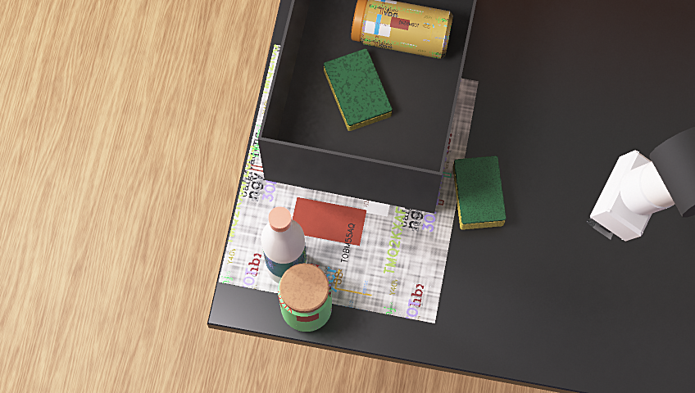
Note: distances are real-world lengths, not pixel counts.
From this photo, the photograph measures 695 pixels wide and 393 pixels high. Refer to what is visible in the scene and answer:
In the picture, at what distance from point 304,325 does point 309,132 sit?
31.4 centimetres

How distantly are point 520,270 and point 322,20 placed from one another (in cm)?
50.0

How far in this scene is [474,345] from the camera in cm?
196.6

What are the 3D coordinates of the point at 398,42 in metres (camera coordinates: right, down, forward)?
(0.078, -0.233, 2.060)

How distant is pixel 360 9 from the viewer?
6.745 ft

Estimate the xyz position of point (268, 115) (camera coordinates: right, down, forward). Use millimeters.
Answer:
(-111, -115, 1915)

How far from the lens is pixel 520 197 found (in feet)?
6.689

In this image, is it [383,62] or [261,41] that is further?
[261,41]

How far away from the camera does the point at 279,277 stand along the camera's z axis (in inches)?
77.02

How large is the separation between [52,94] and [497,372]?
146.5cm

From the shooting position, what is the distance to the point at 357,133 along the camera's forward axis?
2067 millimetres

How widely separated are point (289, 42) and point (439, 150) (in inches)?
11.09

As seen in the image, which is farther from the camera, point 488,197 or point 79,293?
point 79,293

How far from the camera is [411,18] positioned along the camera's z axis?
6.719ft

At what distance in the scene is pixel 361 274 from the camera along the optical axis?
6.557 feet

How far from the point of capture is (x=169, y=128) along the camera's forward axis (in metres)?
3.003

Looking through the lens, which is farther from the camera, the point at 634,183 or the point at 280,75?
the point at 280,75

